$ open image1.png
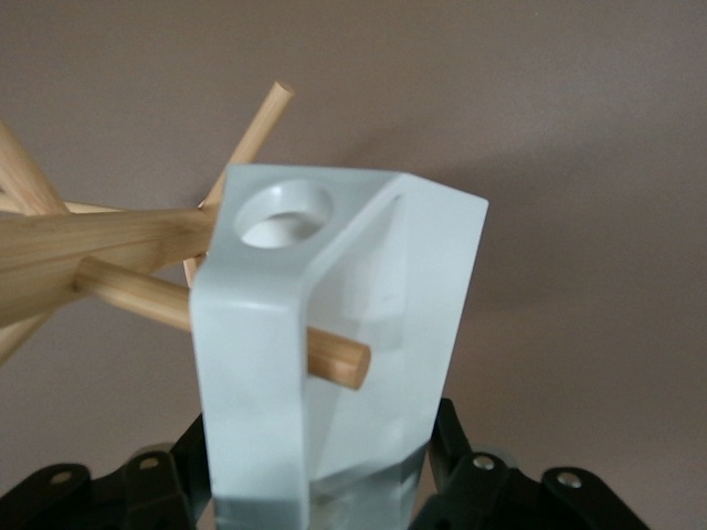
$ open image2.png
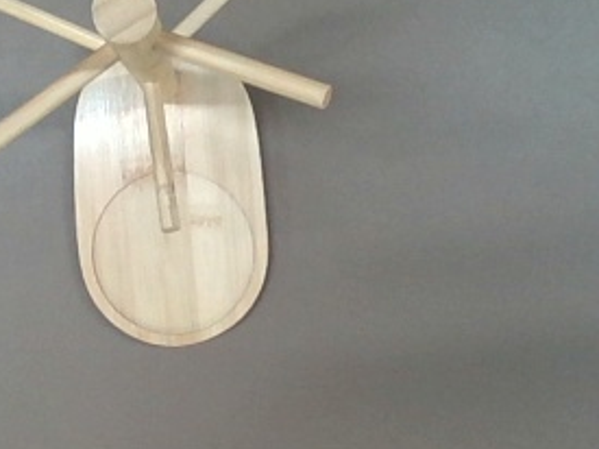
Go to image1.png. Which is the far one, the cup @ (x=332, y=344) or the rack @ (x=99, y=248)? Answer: rack
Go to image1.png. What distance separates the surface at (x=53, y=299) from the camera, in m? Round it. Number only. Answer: 0.10
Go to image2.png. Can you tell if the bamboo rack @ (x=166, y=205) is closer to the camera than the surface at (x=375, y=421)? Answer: Yes.
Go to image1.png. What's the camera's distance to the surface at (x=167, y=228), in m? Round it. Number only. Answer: 0.16
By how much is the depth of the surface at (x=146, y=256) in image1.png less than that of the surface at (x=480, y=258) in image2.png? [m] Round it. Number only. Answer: 0.50
